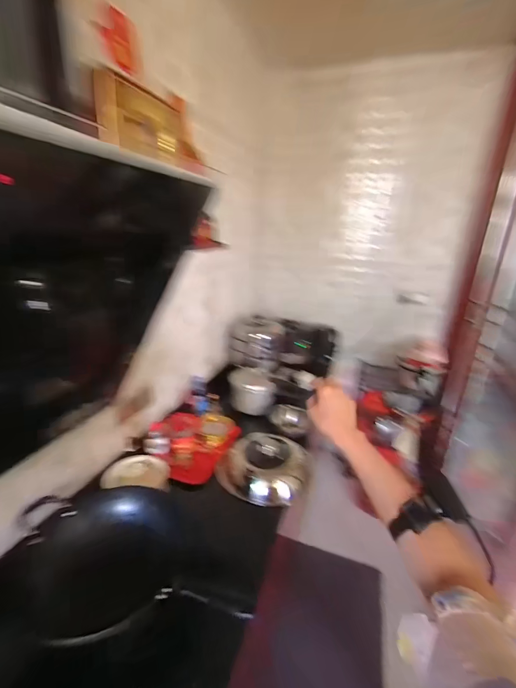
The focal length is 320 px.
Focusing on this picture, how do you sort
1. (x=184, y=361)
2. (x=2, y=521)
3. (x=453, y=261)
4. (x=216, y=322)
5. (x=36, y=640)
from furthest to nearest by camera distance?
(x=453, y=261) > (x=216, y=322) > (x=184, y=361) > (x=2, y=521) > (x=36, y=640)

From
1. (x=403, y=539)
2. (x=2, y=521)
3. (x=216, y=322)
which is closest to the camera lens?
(x=403, y=539)

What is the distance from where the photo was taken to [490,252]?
1.64m

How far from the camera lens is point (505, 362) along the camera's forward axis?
1425mm

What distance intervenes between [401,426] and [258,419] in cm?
112.5

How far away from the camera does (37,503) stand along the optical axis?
0.81m

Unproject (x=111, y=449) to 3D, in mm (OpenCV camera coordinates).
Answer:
(-486, 351, 1052)

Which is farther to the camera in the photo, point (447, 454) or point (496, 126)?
point (447, 454)

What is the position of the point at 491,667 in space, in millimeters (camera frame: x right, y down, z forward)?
(193, 268, 262)

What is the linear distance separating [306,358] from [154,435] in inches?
47.35

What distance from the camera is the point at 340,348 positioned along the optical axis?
233.6 cm

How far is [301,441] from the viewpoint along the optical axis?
4.684 ft

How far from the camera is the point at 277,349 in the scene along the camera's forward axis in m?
2.01

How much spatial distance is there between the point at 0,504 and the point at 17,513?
0.05 m

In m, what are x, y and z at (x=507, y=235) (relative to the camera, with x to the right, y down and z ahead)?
(1.162, -0.502, 1.471)

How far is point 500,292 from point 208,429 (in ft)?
4.73

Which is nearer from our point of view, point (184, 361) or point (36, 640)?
point (36, 640)

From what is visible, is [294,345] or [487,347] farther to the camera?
[294,345]

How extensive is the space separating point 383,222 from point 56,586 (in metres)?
2.42

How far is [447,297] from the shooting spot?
2000mm

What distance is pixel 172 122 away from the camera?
3.888ft

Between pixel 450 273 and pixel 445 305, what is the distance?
207 mm

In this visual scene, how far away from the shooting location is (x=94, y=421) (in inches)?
39.43
